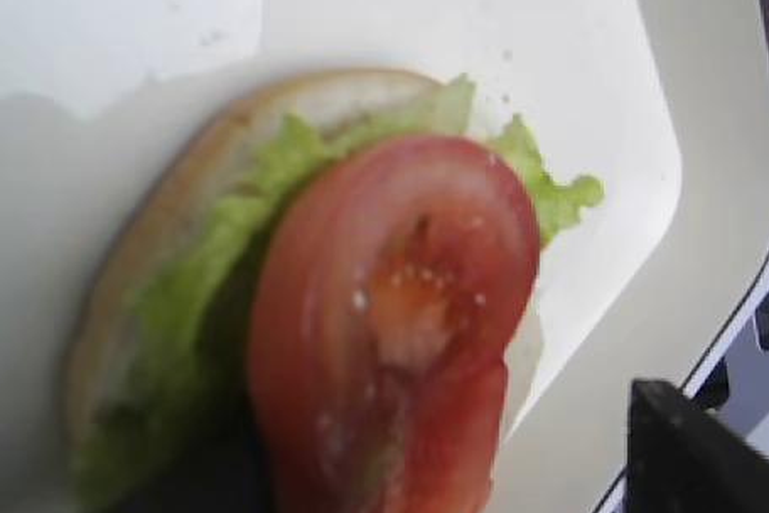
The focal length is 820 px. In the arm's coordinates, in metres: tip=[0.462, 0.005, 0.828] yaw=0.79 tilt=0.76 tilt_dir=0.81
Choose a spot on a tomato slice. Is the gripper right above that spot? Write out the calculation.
Tomato slice: pixel (393, 392)
Going straight down, the gripper lands at: (447, 429)
Error right in the image ~ -0.013 m
Error up in the image ~ 0.013 m
Image right, in the arm's axes = (cos(yaw), sin(yaw)) = (cos(0.79), sin(0.79)) = (0.704, 0.710)
Image up, in the arm's axes = (-sin(yaw), cos(yaw)) = (-0.710, 0.704)
Move = error right * image right + error up * image up = -0.013 * (0.704, 0.710) + 0.013 * (-0.710, 0.704) = (-0.018, 0.000) m
Goal = tip + move = (0.462, 0.005) + (-0.018, 0.000) = (0.444, 0.005) m
Length of the move = sqrt((-0.018)**2 + 0.000**2) = 0.018 m
Lined up (within 0.02 m)? 0.018 < 0.02, so yes
